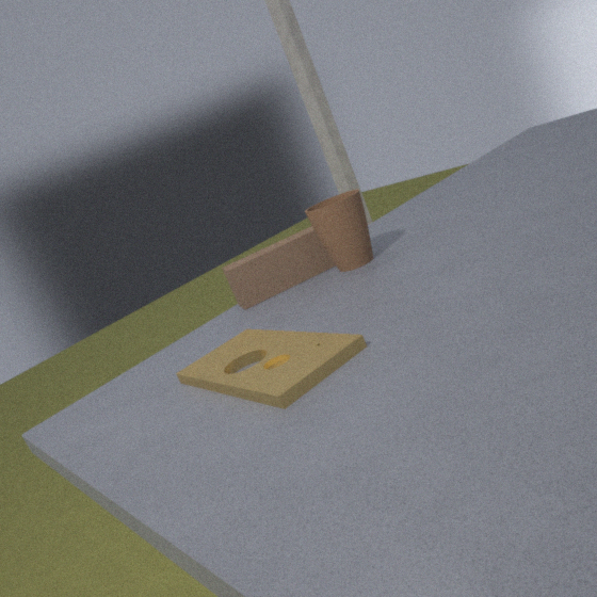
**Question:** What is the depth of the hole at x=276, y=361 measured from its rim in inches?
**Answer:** 0.2 in

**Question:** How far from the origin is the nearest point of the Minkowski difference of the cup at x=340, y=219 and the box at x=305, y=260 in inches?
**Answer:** 0.3 in

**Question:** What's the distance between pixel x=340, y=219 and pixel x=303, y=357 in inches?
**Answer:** 12.3 in

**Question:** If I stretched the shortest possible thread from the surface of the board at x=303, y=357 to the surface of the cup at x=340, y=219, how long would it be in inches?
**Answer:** 7.7 in

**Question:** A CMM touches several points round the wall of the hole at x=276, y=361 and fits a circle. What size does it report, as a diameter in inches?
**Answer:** 1.2 in

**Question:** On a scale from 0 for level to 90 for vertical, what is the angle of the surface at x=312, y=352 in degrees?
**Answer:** 0°

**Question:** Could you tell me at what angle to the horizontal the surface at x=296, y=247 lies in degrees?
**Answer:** 90°

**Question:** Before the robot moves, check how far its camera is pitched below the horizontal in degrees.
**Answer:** 15°

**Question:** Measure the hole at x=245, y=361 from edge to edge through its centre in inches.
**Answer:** 2.0 in

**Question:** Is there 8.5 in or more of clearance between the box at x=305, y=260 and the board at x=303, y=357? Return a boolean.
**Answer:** false

